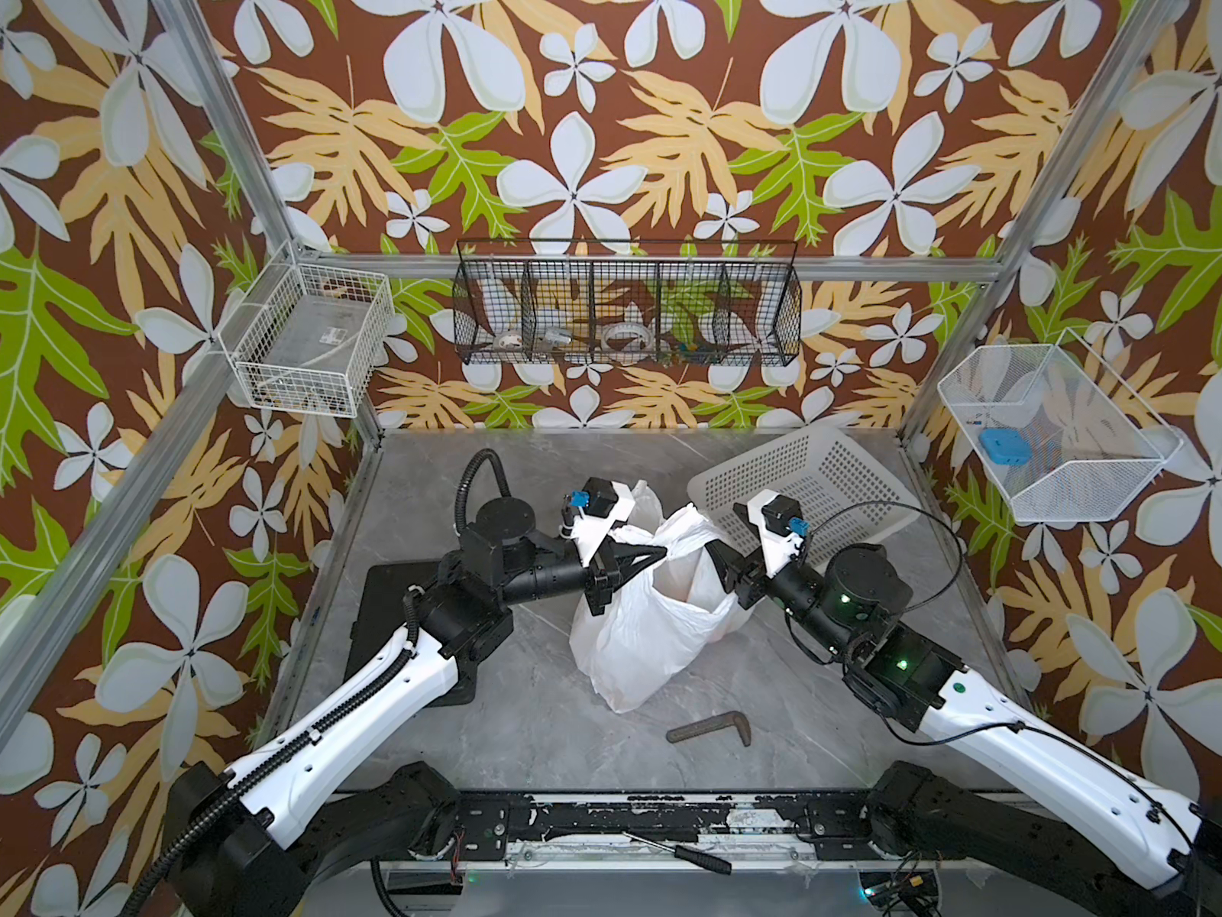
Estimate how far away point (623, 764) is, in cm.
81.5
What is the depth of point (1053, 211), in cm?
86.3
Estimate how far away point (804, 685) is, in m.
0.89
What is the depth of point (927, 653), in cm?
54.0
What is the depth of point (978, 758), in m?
0.50
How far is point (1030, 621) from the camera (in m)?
0.90
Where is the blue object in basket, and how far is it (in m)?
(1005, 446), 0.841 m
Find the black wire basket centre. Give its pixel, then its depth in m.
(554, 300), 1.008 m
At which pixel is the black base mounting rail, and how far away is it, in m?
(845, 814), 0.769 m
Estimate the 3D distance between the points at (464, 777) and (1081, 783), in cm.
70.7
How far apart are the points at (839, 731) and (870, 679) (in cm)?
36.8
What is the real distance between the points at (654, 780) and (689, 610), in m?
0.31
